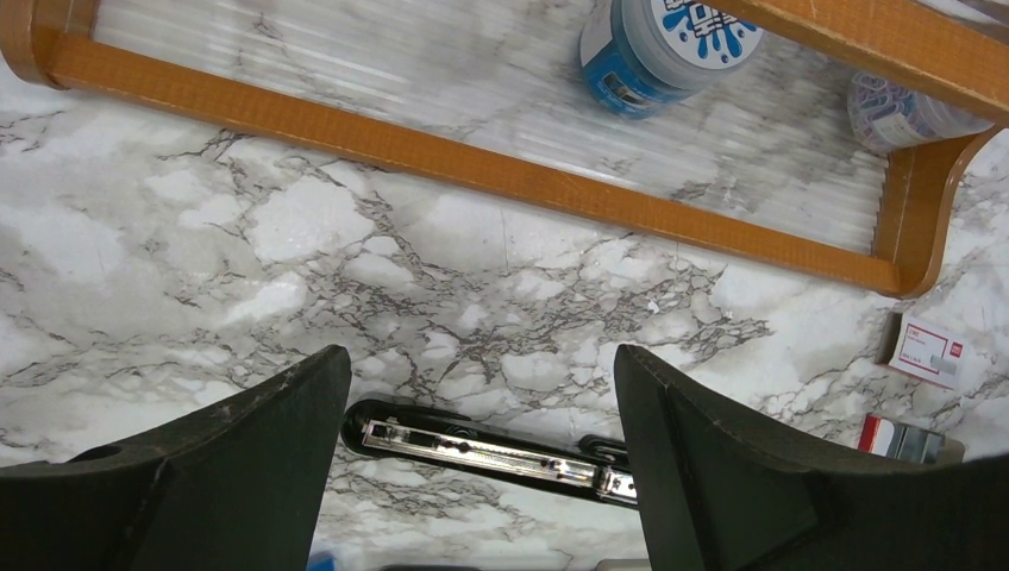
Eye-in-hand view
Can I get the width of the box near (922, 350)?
39 millimetres
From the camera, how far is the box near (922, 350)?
362 millimetres
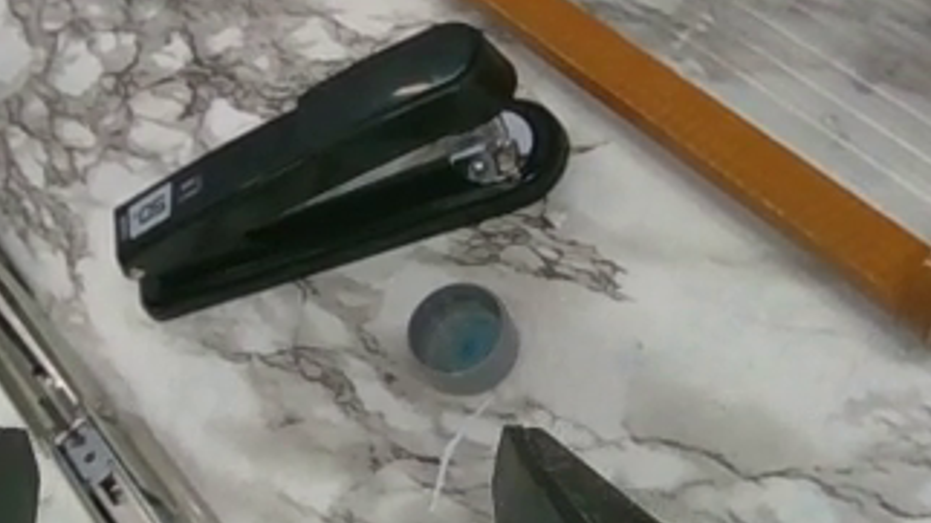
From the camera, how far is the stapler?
389 millimetres
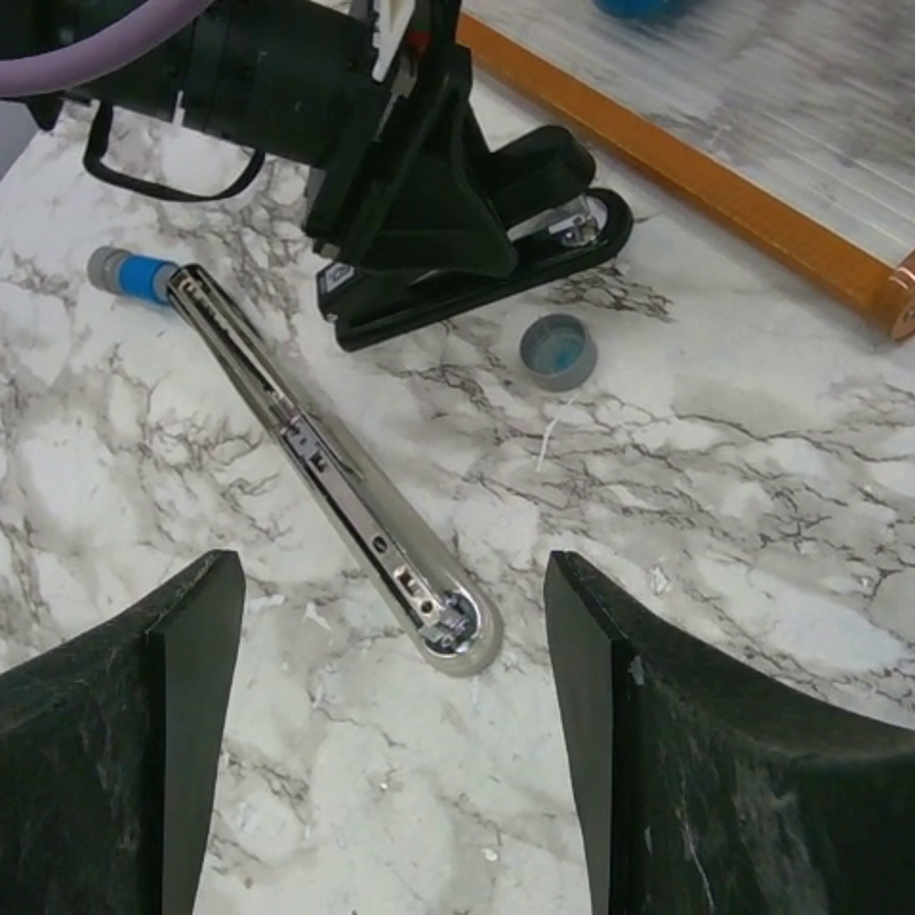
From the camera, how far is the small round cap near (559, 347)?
371 millimetres
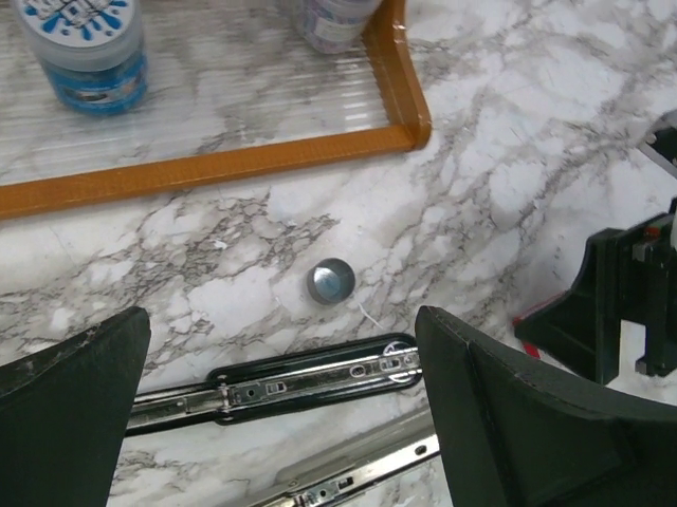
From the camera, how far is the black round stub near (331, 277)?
335 millimetres
